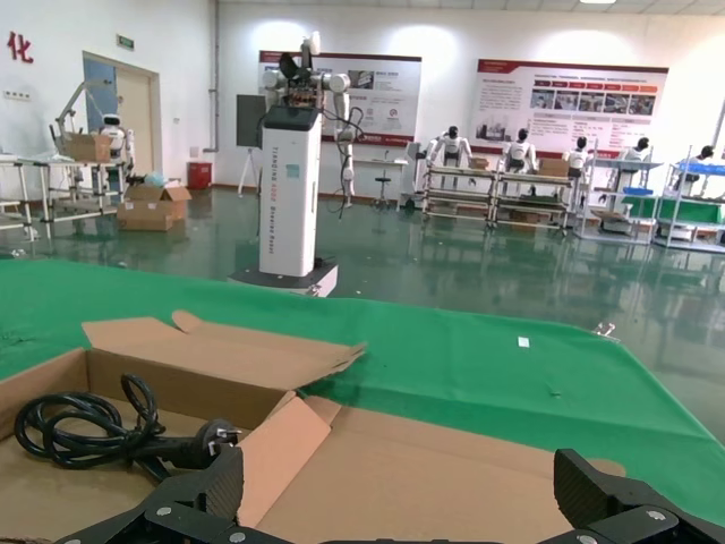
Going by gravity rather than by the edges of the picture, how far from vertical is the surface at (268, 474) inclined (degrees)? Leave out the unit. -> 35
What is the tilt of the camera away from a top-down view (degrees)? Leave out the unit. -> 73
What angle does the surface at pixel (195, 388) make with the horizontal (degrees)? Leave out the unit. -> 81
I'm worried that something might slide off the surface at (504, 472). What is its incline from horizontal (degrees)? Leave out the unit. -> 6
